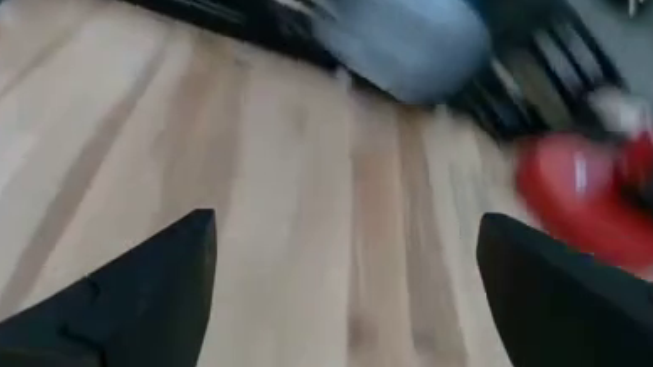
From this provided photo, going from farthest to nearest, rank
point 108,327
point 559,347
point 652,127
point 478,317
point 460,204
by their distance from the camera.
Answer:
point 652,127 > point 460,204 > point 478,317 > point 559,347 > point 108,327

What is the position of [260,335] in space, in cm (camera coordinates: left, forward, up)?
(3.8, 31.1, -8.4)

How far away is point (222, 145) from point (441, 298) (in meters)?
0.188

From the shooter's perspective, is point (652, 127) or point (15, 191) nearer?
point (15, 191)

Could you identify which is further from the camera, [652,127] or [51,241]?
[652,127]

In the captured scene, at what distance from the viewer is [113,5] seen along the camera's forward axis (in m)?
0.486

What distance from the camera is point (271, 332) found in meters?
0.315

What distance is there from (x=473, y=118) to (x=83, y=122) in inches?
14.25

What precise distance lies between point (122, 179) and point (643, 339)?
334mm

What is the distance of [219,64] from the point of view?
47.5cm

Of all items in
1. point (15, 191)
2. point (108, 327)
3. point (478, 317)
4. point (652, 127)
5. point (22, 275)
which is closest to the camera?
point (108, 327)

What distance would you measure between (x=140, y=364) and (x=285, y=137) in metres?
0.371

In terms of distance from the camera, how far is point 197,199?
1.192ft

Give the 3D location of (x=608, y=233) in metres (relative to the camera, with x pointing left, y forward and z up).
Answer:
(-0.230, 0.463, -0.040)

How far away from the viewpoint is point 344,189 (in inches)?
16.44

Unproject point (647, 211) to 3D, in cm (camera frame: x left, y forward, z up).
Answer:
(-27.6, 48.8, -2.3)

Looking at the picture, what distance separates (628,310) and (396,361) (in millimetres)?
274

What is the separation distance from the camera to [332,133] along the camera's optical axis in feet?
1.508

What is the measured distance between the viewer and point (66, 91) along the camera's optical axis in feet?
1.281

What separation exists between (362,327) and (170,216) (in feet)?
0.449

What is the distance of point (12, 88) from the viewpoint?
14.77 inches

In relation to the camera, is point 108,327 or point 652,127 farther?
point 652,127

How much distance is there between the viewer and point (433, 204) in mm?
439
